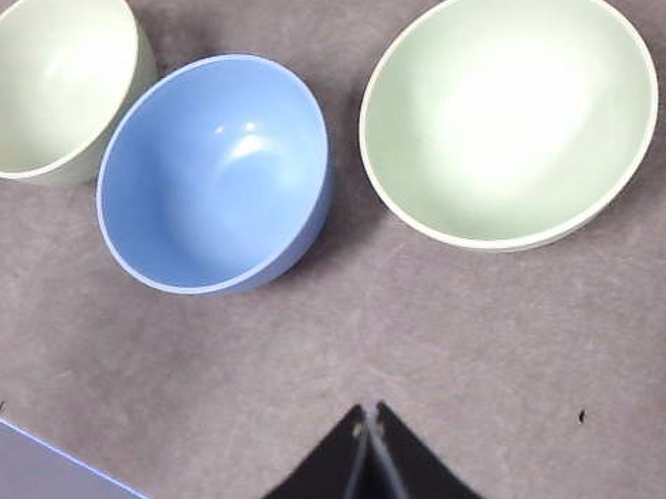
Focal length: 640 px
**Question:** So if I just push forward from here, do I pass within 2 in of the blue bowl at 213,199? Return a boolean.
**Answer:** False

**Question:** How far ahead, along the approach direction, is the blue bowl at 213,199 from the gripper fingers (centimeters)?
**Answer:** Approximately 27.6 cm.

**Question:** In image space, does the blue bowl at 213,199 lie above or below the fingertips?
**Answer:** Above.

